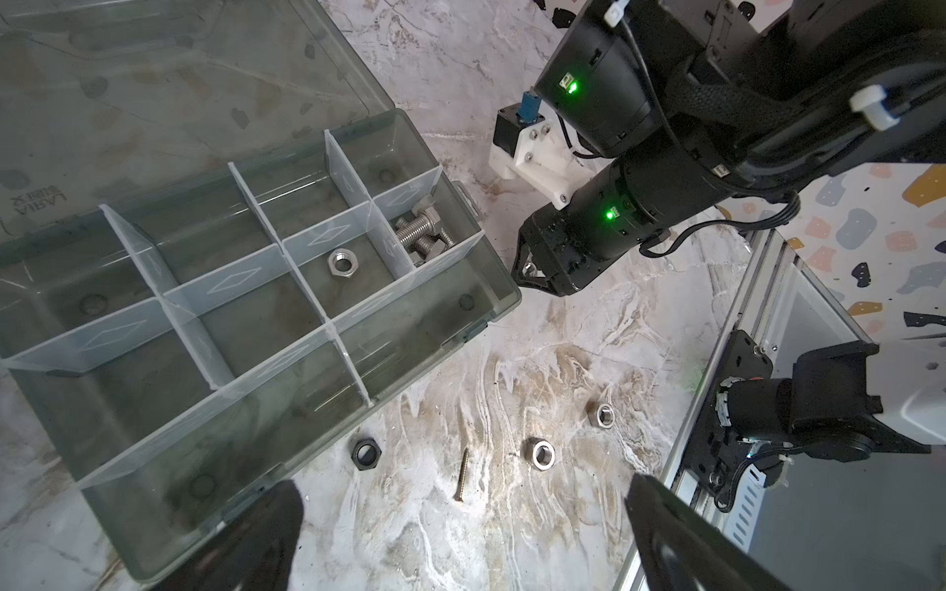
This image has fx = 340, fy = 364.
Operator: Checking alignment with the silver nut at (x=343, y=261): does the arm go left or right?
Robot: Left
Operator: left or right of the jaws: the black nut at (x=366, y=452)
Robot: Left
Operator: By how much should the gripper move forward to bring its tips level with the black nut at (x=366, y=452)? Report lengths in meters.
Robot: Approx. 0.133 meters
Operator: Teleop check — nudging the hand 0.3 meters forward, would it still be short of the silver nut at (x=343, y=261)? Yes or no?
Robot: No
